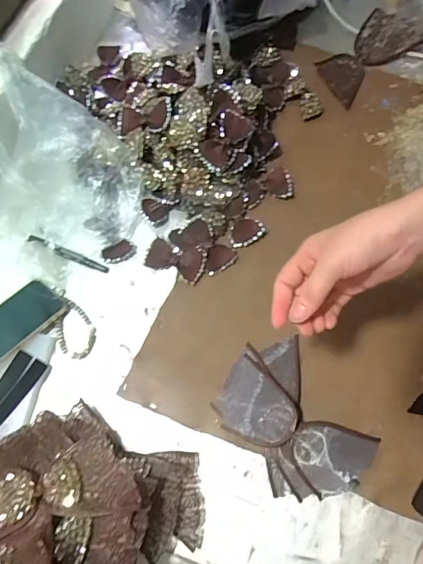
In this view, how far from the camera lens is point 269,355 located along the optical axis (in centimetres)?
62.7

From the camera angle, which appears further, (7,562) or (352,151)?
(352,151)

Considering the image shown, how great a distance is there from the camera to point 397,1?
874 millimetres

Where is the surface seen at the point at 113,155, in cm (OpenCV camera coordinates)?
(-15.4, -19.6, 67.6)

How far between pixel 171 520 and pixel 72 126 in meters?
0.564

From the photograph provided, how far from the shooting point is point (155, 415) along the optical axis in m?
0.598

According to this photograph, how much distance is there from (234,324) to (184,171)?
251 millimetres

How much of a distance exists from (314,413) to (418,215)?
1.127 ft

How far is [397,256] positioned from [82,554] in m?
0.446

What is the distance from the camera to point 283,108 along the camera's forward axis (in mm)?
780

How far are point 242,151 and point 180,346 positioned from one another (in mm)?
314

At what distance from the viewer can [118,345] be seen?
635 millimetres

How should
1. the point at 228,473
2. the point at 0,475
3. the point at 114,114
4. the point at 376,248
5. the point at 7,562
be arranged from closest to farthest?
the point at 376,248
the point at 7,562
the point at 0,475
the point at 228,473
the point at 114,114

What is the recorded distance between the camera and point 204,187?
67.6 cm

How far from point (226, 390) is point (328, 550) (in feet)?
0.772

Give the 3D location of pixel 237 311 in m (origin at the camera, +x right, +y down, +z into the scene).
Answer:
(0.038, 0.045, 0.652)

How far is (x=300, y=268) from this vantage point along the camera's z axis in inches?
15.71

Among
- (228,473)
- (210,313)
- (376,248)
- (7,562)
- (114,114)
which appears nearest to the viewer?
(376,248)

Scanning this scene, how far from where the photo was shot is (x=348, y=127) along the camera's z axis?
76.4 cm

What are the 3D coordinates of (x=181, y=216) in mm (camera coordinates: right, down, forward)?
(-49, -105, 701)

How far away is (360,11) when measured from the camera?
0.878m

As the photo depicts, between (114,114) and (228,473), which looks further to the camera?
(114,114)

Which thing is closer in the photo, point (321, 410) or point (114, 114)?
point (321, 410)
